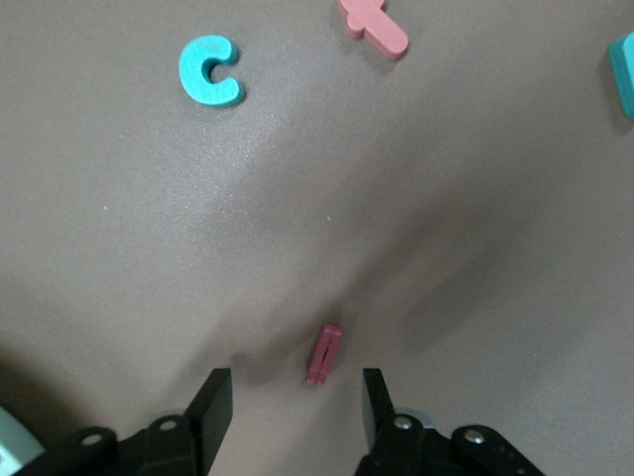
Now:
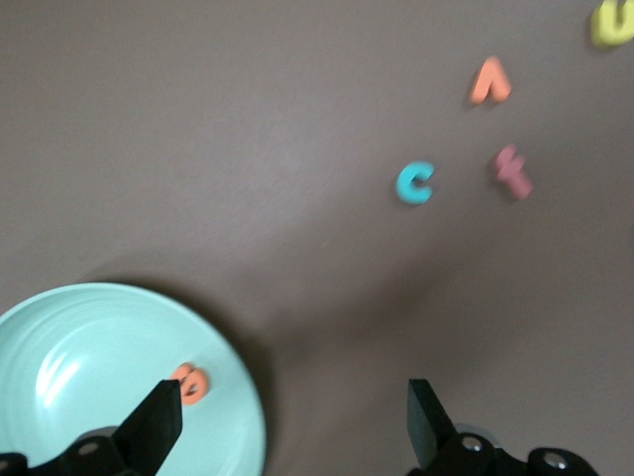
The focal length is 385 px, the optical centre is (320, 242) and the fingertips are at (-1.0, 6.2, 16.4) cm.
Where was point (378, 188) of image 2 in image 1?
[154, 92]
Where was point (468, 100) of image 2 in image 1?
out of view
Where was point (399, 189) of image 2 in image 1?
[187, 85]
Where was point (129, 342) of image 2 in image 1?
out of view
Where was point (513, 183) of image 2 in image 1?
[377, 35]
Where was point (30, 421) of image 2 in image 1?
out of view
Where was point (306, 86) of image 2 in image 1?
out of view
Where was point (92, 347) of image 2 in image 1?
out of view
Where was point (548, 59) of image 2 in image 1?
out of view
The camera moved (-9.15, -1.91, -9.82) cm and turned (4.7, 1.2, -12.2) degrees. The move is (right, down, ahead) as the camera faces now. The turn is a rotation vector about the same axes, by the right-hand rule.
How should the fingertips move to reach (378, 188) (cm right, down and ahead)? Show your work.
Same point in image 1: (154, 92)
Lens distortion: small
Corrected for the turn = (154, 92) rotated by (-4.7, -1.2, 12.2) degrees = (181, 95)
Disparity in x = 181 - 378 = -197 px
Pixels from centre = 181 - 320 = -139 px
Depth = (focal length × move right - pixels from centre × move ahead) / disparity = (385 × (-9.15) - (-139) × (-9.82)) / (-197) = (-3522.75 - 1364.98) / (-197) = -4887.73 / (-197) = 24.8 cm
Right of the camera = (x - centre x) × depth / focal length = (378 - 320) × 24.8 / 385 = 3.7 cm
Down from the camera = (y - centre y) × depth / focal length = (188 - 242) × 24.8 / 385 = -3.5 cm
From the fingertips = (right, down, depth) - fingertips = (3.7, -3.5, 24.8) - (-1.0, 6.2, 16.4) = (4.7, -9.7, 8.4) cm
Is that point where the fingertips would close? no
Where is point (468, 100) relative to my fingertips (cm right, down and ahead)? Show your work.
Same point in image 1: out of view, so can't triangulate
Depth by eye ≈ 24.7 cm
Right of the camera = (x - centre x) × depth / focal length = (468 - 320) × 24.7 / 385 = 9.5 cm
Down from the camera = (y - centre y) × depth / focal length = (100 - 242) × 24.7 / 385 = -9.1 cm
From the fingertips = (right, down, depth) - fingertips = (9.5, -9.1, 24.7) - (-1.0, 6.2, 16.4) = (10.5, -15.3, 8.3) cm
Is that point where the fingertips would close? no
